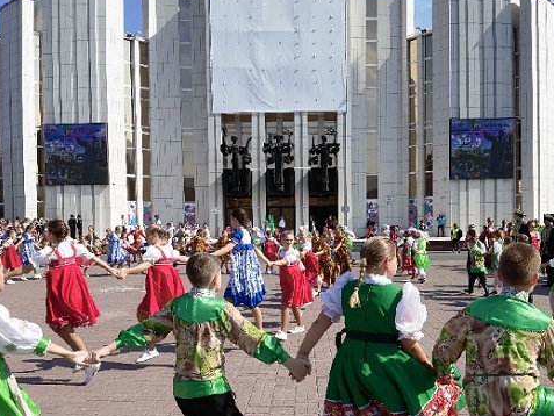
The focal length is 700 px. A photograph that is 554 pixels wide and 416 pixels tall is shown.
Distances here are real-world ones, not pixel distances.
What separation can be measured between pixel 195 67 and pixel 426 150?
16493 mm

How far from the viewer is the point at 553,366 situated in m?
3.62

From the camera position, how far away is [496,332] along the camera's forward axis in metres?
3.44

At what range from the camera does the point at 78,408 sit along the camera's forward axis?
22.8 ft

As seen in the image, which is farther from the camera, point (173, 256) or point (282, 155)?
point (282, 155)

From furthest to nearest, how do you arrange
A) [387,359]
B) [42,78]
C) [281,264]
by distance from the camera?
[42,78]
[281,264]
[387,359]

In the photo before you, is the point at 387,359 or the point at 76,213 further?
the point at 76,213

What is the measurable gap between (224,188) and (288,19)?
37.8 feet

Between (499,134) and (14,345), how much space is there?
42.8 m

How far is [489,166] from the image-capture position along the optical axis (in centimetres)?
4356

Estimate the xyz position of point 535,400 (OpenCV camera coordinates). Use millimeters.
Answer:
(1273, 945, 3368)

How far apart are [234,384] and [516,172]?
3932 cm

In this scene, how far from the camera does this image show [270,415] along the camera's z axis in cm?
665

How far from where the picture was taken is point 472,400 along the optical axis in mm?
3445

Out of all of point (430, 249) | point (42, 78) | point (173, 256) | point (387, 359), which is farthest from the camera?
point (42, 78)

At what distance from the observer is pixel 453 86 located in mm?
44145

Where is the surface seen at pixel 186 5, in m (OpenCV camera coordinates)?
(-6.11, -13.66, 48.56)

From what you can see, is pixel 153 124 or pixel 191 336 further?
pixel 153 124

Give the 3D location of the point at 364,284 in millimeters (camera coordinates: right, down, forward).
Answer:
(479, 420, 3820)

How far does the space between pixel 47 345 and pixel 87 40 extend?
44.3 meters

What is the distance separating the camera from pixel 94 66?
45.2 metres

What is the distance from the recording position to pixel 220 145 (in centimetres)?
4602

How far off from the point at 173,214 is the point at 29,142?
404 inches
